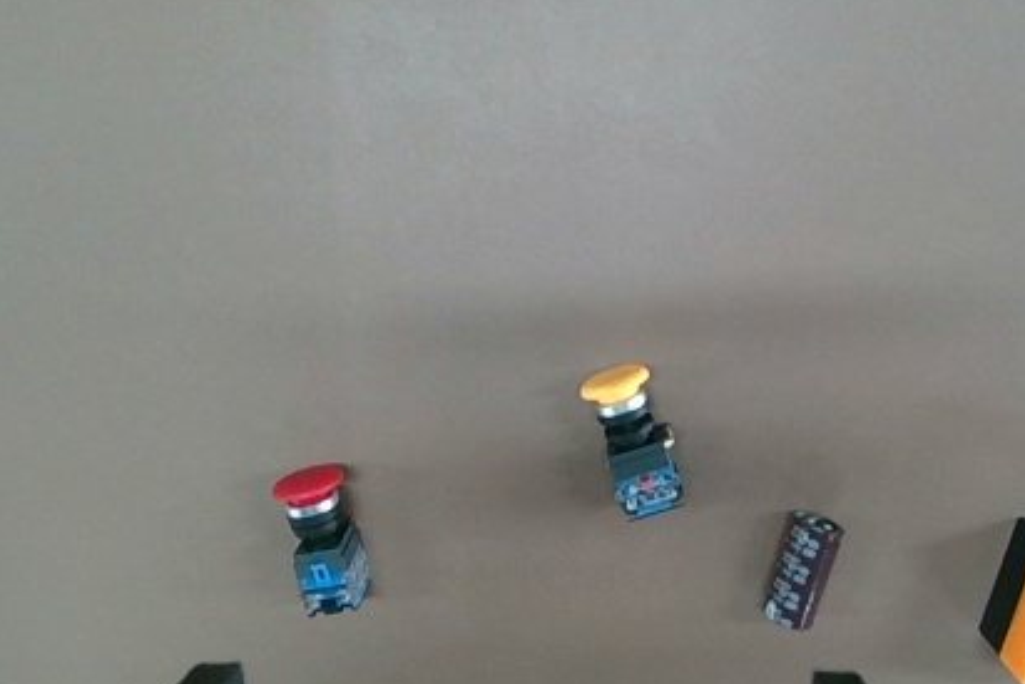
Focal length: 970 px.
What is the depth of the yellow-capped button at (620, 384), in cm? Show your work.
Physical size ≈ 3.8 cm
Endpoints: (580, 393), (648, 379)
Size in the image = sqrt((648 - 580)^2 + (393 - 379)^2) = 69 px
Depth = focal length * physical size / size in the image = 970 * 3.8 / 69 = 53.4 cm
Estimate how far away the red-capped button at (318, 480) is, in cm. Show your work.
Physical size ≈ 3.6 cm
Endpoints: (282, 499), (342, 469)
Size in the image = sqrt((342 - 282)^2 + (499 - 469)^2) = 67 px
Depth = focal length * physical size / size in the image = 970 * 3.6 / 67 = 52.1 cm
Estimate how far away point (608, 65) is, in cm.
51.3
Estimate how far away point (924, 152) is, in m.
0.522
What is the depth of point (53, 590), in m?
0.567
